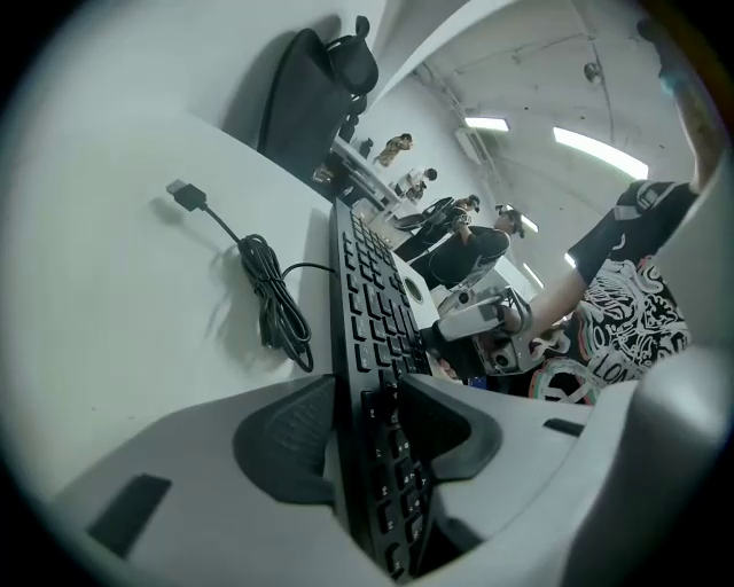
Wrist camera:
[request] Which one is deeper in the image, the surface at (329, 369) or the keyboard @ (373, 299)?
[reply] keyboard @ (373, 299)
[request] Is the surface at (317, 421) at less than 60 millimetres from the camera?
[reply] nope
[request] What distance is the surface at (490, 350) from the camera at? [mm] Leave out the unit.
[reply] 183
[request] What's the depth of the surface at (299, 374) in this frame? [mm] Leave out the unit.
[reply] 106
